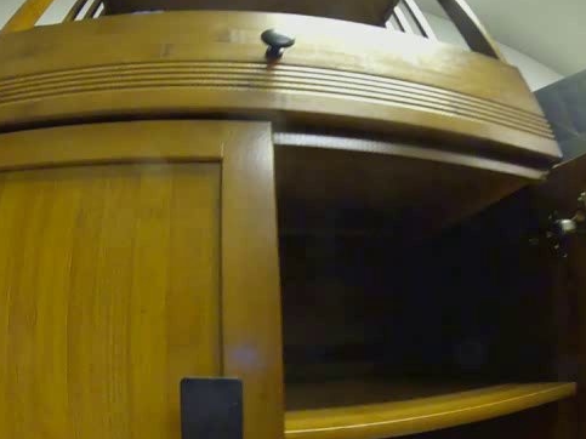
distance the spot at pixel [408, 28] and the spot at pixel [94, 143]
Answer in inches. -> Best guess: 28.0 inches.
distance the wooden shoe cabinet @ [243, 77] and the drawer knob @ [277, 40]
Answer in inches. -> Best guess: 1.8 inches.
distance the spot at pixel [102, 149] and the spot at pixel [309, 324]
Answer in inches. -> Best guess: 17.0 inches.
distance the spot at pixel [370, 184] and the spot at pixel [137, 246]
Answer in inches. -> Best guess: 8.8 inches.
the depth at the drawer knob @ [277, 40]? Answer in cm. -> Looks like 26.8 centimetres.
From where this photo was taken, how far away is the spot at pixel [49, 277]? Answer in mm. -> I'd say 183 millimetres.
